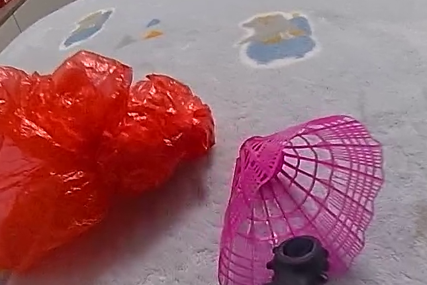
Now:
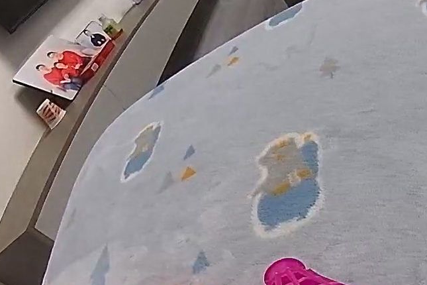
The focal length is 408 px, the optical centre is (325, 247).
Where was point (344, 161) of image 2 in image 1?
[338, 29]
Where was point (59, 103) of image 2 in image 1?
out of view
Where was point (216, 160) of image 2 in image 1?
[189, 26]
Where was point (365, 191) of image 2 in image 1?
[363, 47]
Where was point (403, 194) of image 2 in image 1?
[400, 51]
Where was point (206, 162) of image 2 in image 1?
[177, 27]
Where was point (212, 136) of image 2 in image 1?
[182, 12]
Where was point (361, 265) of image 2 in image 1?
[371, 86]
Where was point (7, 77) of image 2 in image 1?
out of view
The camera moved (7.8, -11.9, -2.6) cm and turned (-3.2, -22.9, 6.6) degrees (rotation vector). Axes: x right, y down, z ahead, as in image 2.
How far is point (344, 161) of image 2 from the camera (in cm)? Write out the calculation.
In image 1: (338, 29)
Lens distortion: too large to triangulate
Depth ≈ 25.8 cm
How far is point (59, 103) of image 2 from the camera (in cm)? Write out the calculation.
In image 1: out of view, so can't triangulate
Depth ≈ 105.8 cm
